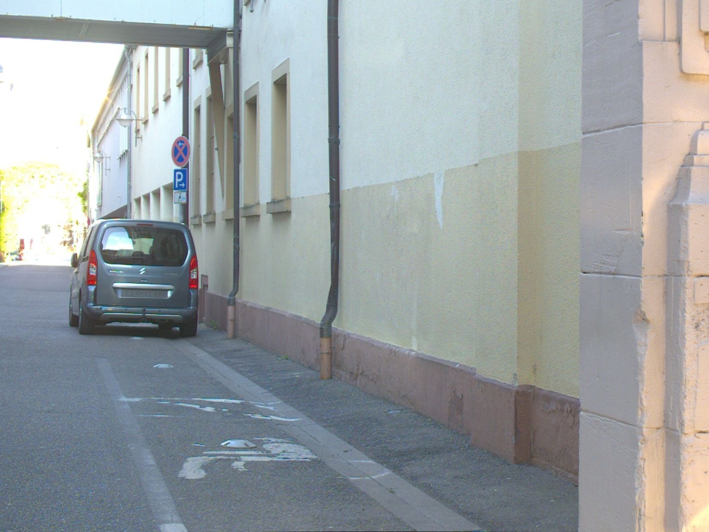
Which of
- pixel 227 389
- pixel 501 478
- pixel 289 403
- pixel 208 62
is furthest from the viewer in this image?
pixel 208 62

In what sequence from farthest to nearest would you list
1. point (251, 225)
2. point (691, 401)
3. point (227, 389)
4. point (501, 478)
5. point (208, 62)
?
point (208, 62) → point (251, 225) → point (227, 389) → point (501, 478) → point (691, 401)

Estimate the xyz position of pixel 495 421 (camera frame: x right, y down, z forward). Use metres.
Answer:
(0.84, 0.91, 9.00)

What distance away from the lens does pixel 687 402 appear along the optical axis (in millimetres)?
3368

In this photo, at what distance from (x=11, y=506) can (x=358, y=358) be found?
677 cm

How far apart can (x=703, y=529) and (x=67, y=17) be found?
19.1 metres

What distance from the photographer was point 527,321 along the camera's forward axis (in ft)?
27.7

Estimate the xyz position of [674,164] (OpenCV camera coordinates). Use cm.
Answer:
(73, -23, 344)

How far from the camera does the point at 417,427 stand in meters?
10.6

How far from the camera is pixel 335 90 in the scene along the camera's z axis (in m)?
15.4

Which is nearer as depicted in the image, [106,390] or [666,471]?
[666,471]

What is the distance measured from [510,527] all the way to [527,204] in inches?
86.0

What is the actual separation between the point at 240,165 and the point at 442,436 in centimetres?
1429

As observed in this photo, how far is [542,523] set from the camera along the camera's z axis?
22.8 feet

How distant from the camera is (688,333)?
3.38m

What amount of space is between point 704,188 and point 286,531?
3863 millimetres

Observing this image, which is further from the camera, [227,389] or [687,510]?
[227,389]

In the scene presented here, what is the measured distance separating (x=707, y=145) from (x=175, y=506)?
4.65 meters

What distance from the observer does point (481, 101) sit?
9834 millimetres

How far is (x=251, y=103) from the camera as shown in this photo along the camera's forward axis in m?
21.9

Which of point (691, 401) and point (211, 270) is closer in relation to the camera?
point (691, 401)

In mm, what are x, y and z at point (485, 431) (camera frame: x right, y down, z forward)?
(797, 1002, 9262)

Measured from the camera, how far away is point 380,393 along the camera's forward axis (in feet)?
42.0
